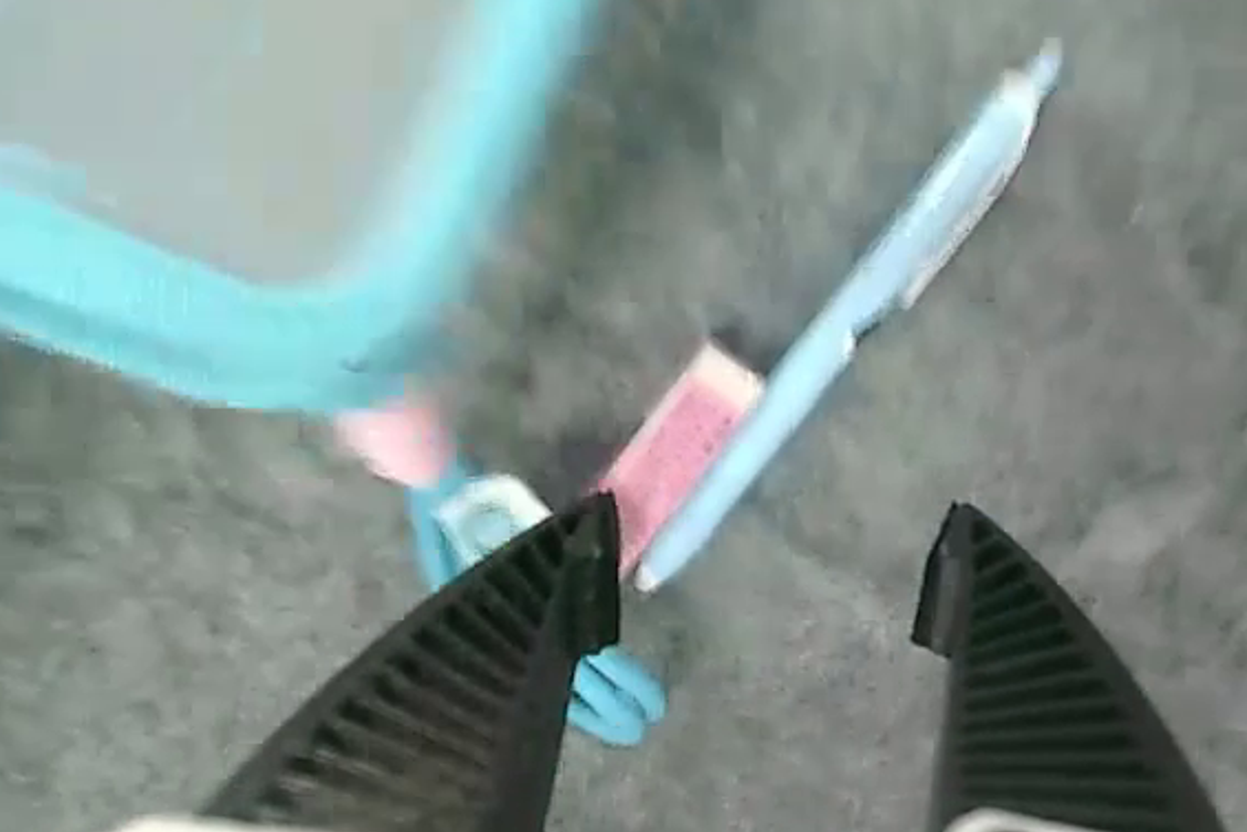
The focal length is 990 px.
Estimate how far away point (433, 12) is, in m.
0.196
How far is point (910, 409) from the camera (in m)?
0.222
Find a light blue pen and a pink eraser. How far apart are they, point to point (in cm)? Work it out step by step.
Light blue pen: at (864, 274), depth: about 21.4 cm
Pink eraser: at (674, 438), depth: about 20.6 cm
Difference in the image plane: about 5.3 cm
Depth difference = 21.4 - 20.6 = 0.8 cm
Straight-line distance = sqrt(difference in the image plane^2 + depth difference^2) = sqrt(5.3^2 + 0.8^2) = 5.4 cm
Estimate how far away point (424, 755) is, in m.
0.086
